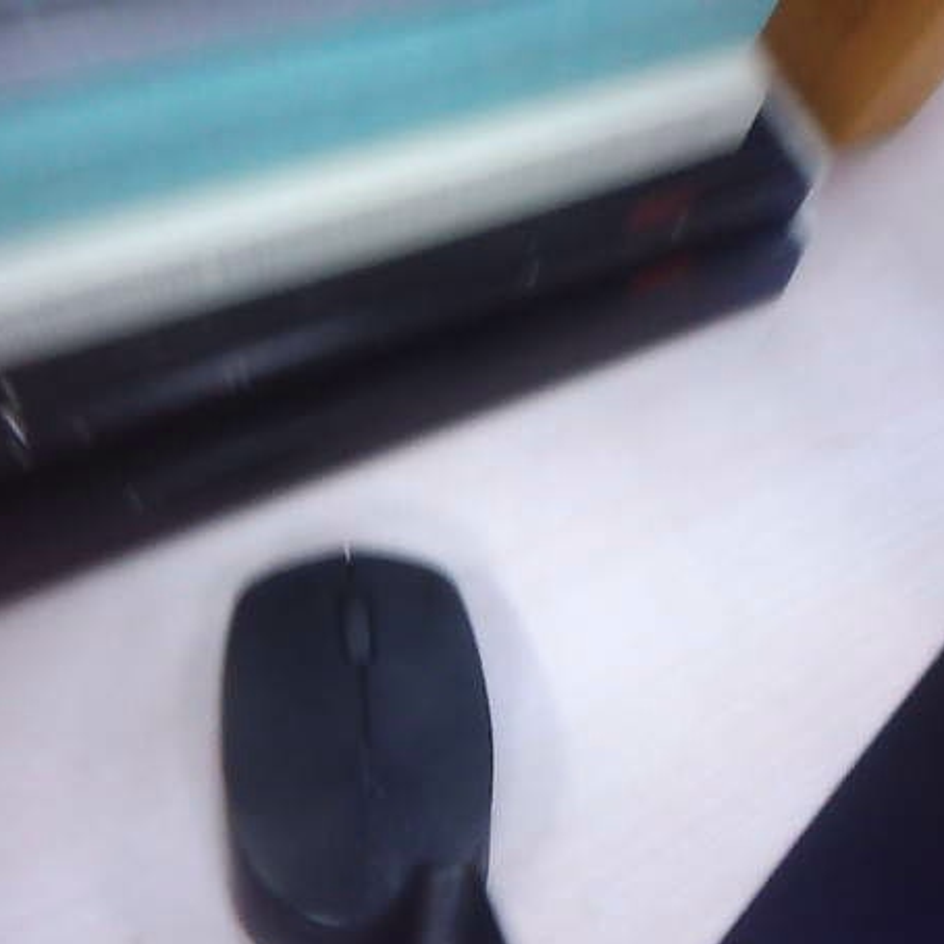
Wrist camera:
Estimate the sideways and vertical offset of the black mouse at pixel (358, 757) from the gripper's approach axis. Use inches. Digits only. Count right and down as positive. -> [-1.2, 2.7]
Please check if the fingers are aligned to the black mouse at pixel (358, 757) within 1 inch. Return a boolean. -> False
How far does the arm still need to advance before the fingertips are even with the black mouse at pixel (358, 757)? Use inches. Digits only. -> 3.4
